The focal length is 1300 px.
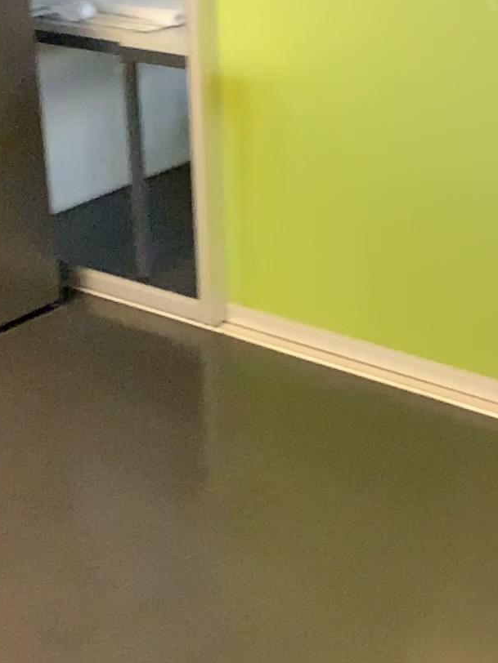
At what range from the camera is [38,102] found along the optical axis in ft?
12.0

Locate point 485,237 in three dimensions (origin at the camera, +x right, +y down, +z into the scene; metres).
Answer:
(0.54, -0.22, 2.95)

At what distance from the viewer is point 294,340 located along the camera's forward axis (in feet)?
11.1

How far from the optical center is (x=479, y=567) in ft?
8.22

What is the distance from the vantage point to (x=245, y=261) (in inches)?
135

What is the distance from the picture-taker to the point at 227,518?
269cm

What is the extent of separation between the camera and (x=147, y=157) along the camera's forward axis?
3779mm

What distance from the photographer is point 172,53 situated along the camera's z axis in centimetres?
350

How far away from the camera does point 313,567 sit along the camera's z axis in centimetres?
252

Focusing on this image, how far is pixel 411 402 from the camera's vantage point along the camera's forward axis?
311 cm

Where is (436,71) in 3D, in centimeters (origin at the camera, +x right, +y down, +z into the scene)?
(42, -58, 288)
